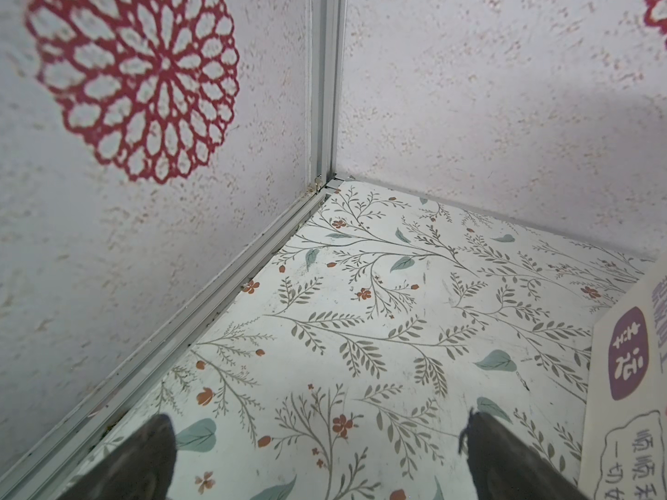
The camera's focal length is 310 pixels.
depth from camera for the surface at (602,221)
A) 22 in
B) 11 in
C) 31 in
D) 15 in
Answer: D)
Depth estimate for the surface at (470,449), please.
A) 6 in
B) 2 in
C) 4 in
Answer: C)
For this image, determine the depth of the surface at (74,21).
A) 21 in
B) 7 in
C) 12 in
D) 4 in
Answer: B)
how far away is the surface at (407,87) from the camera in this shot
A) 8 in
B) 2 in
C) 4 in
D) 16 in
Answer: D)
